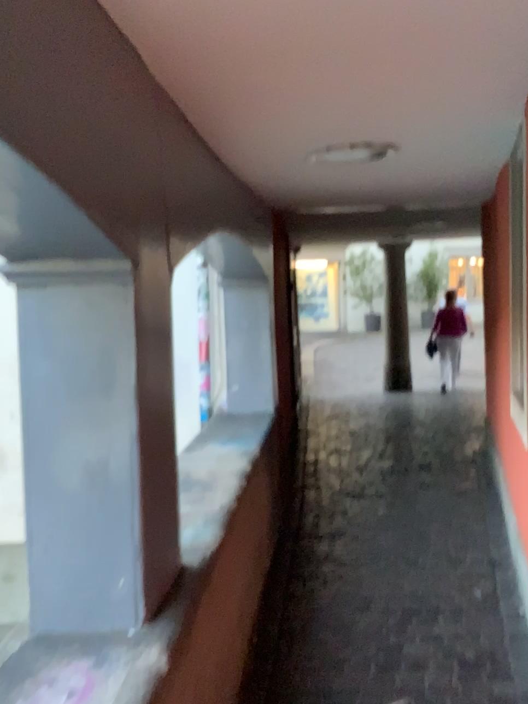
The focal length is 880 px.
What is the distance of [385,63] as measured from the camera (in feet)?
7.52

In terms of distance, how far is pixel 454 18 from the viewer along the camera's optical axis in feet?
6.35

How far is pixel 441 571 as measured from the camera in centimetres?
410

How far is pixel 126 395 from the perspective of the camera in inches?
82.7

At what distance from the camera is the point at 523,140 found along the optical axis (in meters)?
2.88

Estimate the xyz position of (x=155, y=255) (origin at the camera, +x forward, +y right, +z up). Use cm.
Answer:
(217, -26, 24)

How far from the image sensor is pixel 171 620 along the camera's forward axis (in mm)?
2122

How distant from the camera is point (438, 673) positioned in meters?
3.00

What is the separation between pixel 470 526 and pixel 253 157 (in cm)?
242

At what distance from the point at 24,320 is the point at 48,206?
1.33ft

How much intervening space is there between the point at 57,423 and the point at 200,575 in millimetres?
675

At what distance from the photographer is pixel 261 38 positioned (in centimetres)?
203

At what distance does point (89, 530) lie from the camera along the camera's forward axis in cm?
212

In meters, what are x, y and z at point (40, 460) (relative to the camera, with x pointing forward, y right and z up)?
(2.10, -0.53, -0.26)

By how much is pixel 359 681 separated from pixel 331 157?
6.96 feet

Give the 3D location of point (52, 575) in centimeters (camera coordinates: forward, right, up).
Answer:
(213, -51, -54)

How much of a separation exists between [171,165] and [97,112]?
0.78 meters

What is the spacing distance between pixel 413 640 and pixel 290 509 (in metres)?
1.68
